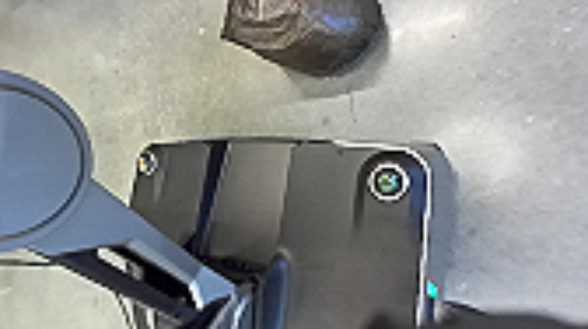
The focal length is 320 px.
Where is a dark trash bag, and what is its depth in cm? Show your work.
Position in the image: (309, 33)
Edge pixels: (222, 38), (376, 38)
Size in the image = 376 − 222 = 154 px
True size ≈ 34.9 cm
Distance from the camera = focal length × true size ÷ size in the image = 320 × 34.9 ÷ 154 = 72.5 cm
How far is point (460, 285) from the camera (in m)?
0.648
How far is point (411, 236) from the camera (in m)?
0.435
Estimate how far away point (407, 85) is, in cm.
72.9
